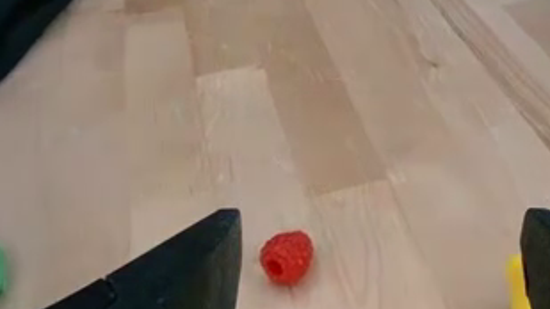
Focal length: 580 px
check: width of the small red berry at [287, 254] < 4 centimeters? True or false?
True.

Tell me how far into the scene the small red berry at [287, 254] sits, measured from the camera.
26.6 centimeters.

